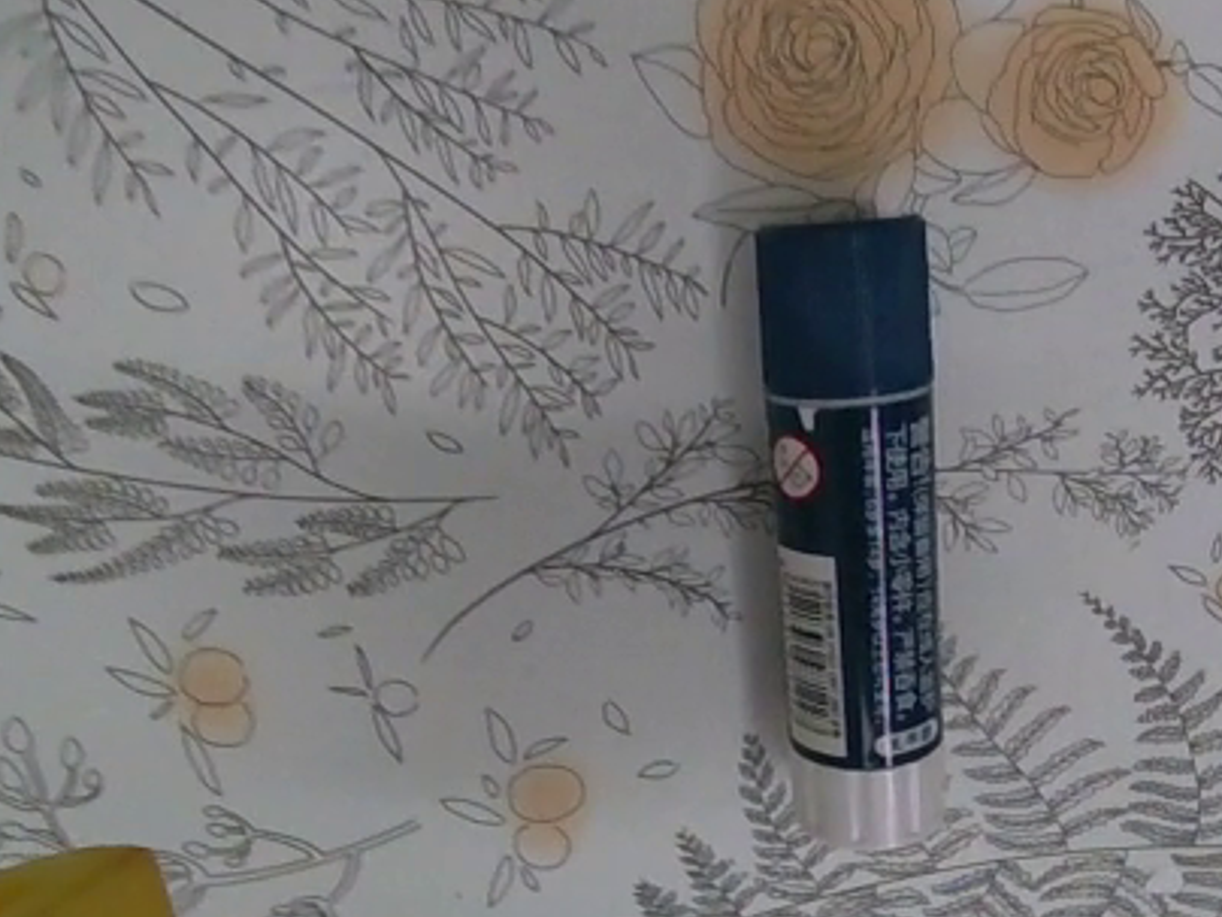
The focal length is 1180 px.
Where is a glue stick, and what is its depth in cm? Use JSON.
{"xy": [845, 537], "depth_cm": 17.1}
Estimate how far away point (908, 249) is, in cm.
16.7
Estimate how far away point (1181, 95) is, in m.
0.187
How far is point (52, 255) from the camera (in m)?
0.174
